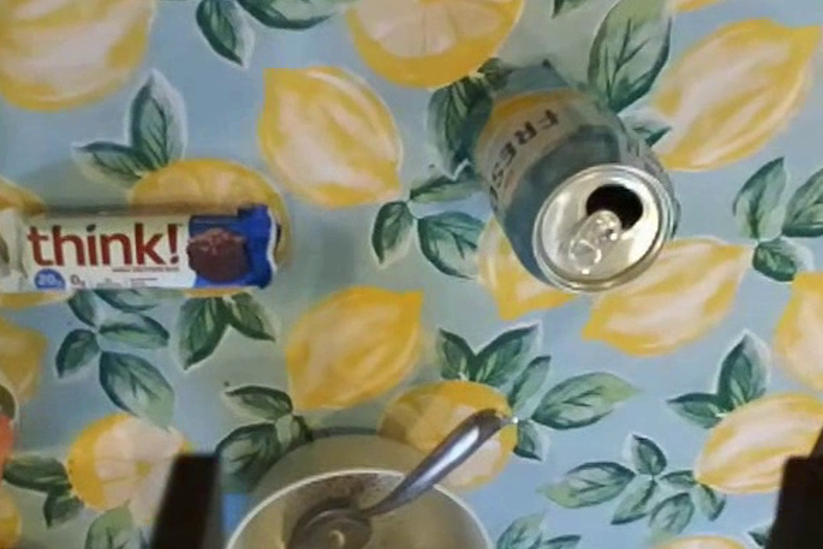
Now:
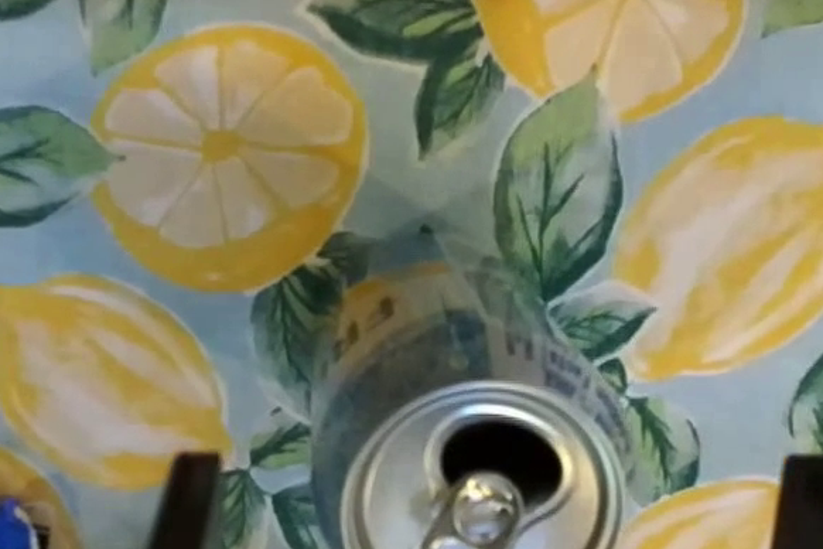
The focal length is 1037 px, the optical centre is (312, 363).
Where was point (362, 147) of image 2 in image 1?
[519, 6]
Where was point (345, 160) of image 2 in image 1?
[507, 13]
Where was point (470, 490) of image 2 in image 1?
[596, 218]
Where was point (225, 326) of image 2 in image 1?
[411, 109]
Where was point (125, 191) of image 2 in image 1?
[366, 15]
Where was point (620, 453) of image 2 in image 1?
[671, 208]
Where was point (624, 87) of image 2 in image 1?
out of view
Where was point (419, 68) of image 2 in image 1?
out of view
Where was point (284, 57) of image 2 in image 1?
out of view
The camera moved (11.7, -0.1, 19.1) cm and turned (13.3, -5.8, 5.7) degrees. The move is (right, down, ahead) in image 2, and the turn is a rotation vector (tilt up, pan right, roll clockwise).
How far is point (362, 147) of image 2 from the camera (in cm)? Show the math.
In image 1: (519, 6)
Lens distortion: small
Corrected for the turn = (519, 6) rotated by (-13.3, 5.8, -5.7) degrees = (593, 231)
Shift in x = 593 - 362 = 231 px
Pixels from centre = 593 - 312 = 281 px
Depth = (focal length * move right - pixels from centre * move ahead) / shift = (1037 * 11.7 - 281 * 19.1) / 231 = (12132.9 - 5367.1) / 231 = 6765.8 / 231 = 29.3 cm
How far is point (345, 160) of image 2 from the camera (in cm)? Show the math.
In image 1: (507, 13)
Lens distortion: small
Corrected for the turn = (507, 13) rotated by (-13.3, 5.8, -5.7) degrees = (582, 239)
Shift in x = 582 - 345 = 237 px
Pixels from centre = 582 - 312 = 270 px
Depth = (focal length * move right - pixels from centre * move ahead) / shift = (1037 * 11.7 - 270 * 19.1) / 237 = (12132.9 - 5157) / 237 = 6975.9 / 237 = 29.4 cm
